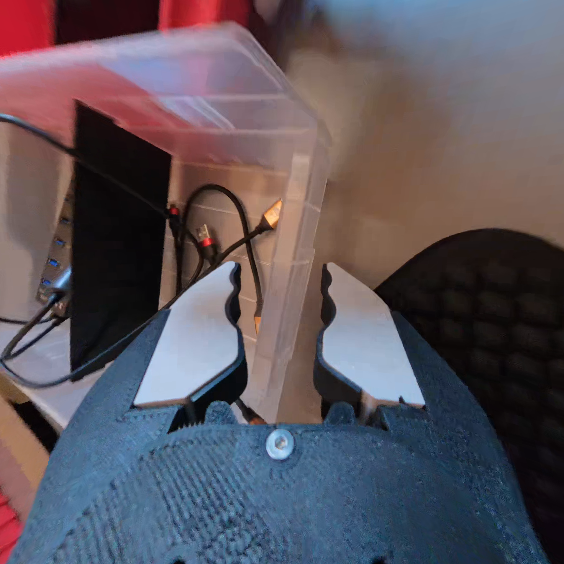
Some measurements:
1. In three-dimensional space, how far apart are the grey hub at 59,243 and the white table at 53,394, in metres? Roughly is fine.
Best guess: 0.15 m.
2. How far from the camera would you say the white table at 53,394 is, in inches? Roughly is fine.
Depth: 7 in.
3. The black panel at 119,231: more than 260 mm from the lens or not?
No.
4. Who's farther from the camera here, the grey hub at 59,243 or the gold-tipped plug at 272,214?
It would be the grey hub.
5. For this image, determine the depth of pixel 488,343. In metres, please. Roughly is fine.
0.13 m or so.
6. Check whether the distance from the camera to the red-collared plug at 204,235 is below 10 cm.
No.
